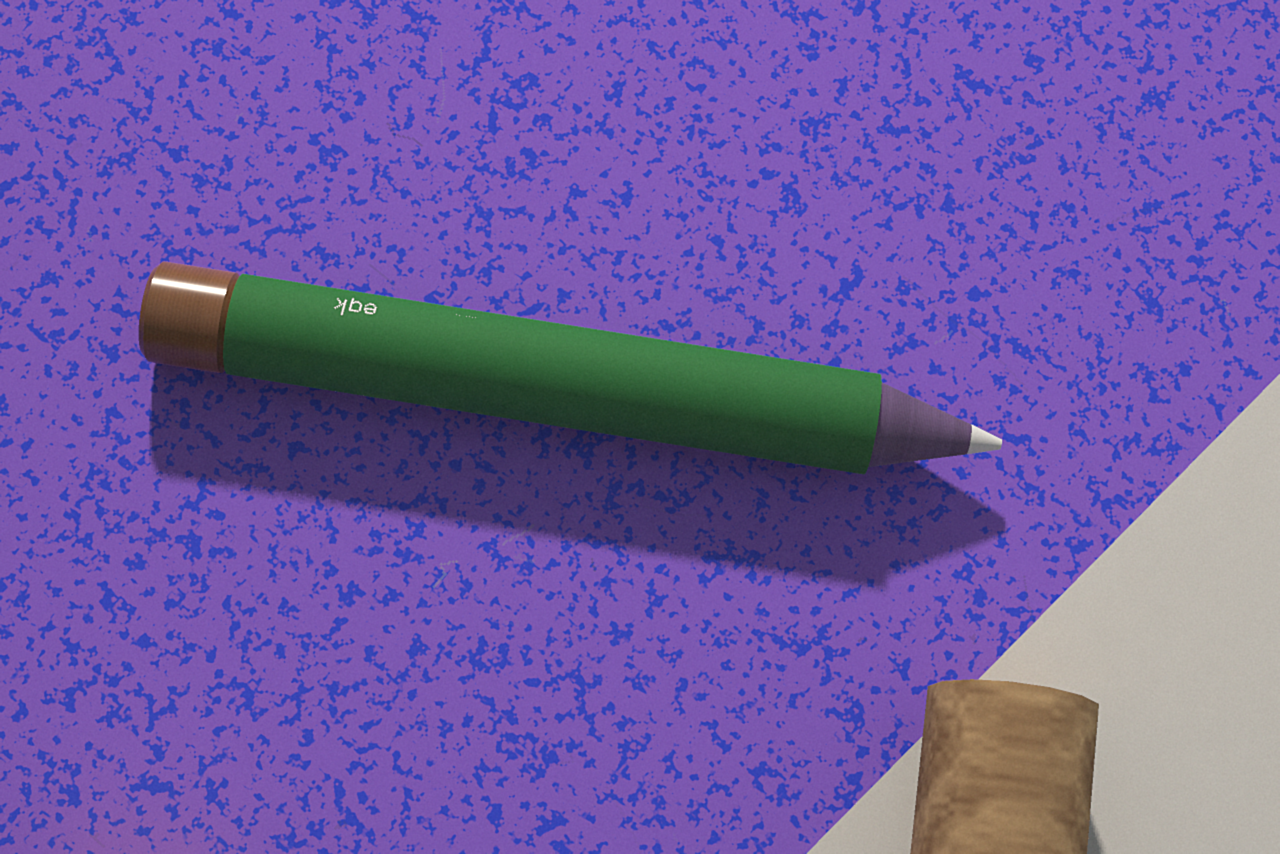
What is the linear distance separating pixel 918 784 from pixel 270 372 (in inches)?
4.47

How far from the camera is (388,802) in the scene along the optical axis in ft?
1.06

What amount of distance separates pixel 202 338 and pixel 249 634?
0.04m

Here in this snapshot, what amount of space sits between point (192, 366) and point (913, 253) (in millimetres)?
115

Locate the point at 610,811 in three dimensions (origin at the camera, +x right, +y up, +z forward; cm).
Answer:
(-0.4, -5.7, 32.4)

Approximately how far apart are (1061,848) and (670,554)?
0.243ft

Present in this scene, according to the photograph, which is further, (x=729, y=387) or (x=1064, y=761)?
(x=729, y=387)

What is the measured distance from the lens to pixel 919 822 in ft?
1.01

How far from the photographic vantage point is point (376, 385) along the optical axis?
0.33m

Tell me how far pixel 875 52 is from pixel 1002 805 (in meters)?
0.13

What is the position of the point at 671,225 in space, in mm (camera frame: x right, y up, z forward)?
(5, 32, 350)

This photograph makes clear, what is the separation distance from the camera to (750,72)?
358mm

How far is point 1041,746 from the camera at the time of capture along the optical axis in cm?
30.3

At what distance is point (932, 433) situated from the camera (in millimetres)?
330

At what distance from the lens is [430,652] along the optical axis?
329 mm

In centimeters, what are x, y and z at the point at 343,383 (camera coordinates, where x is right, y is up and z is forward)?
(-4.5, 0.7, 33.0)

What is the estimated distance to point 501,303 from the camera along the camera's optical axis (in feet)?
1.13

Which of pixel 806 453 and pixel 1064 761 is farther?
pixel 806 453

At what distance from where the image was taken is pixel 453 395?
0.33 meters

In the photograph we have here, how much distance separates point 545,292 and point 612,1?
52 mm

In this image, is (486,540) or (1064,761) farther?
(486,540)
